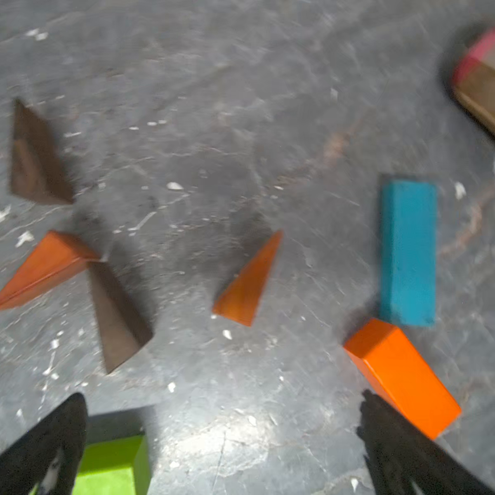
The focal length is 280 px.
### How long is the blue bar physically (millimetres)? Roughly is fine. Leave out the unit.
90

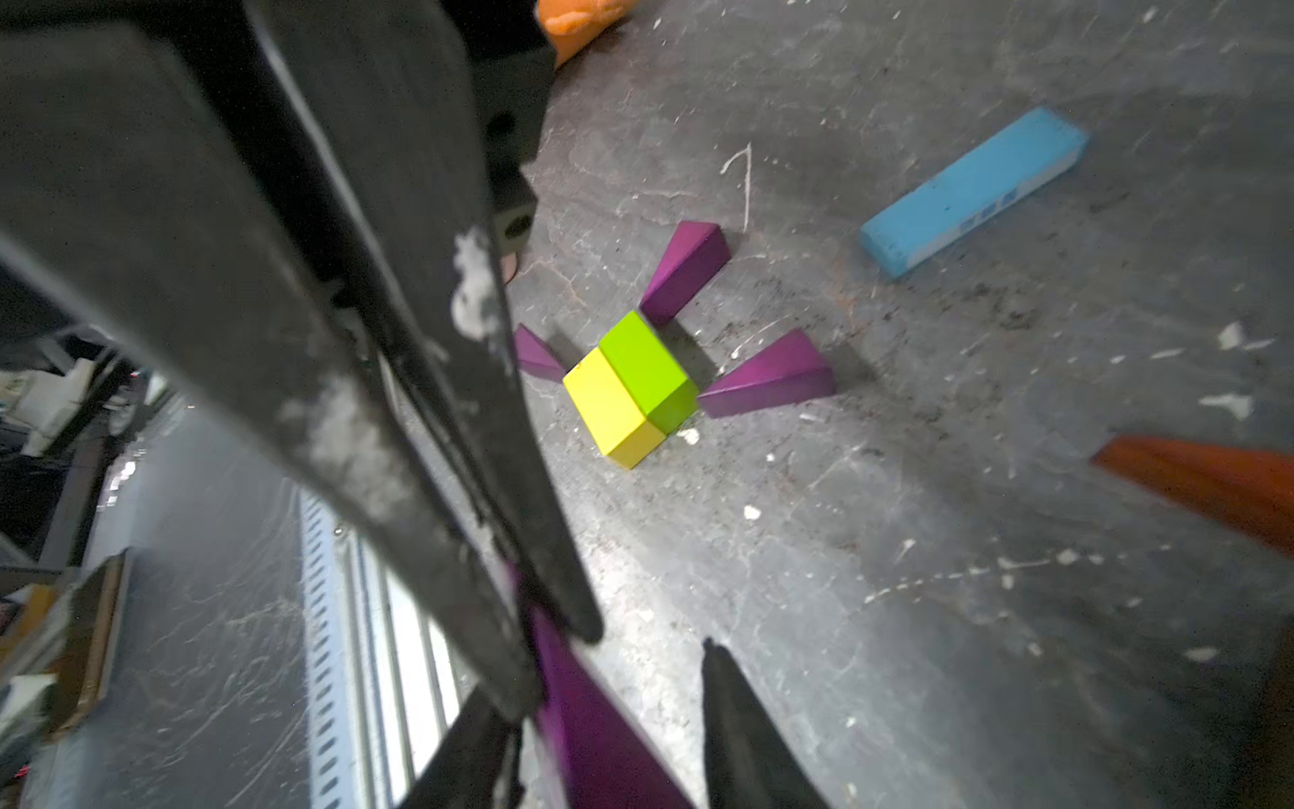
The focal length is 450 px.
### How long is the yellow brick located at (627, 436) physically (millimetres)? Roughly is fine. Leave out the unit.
65

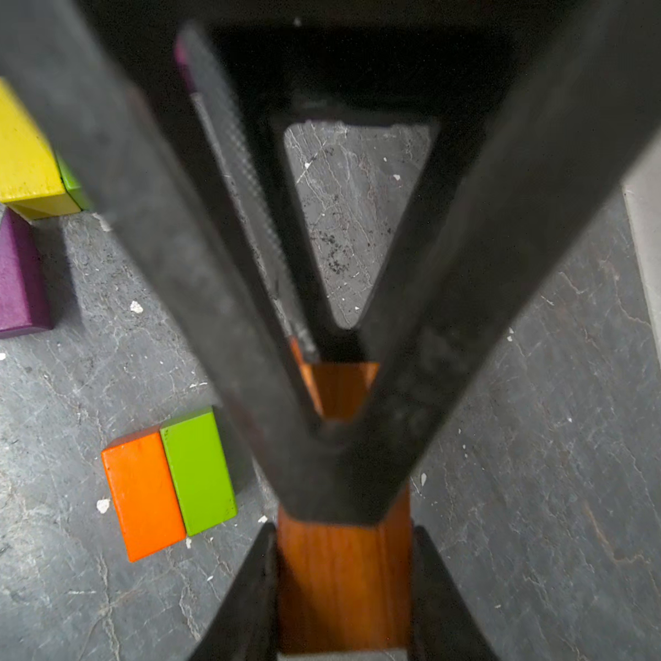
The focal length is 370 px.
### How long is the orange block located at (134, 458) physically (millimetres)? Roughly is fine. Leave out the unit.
61

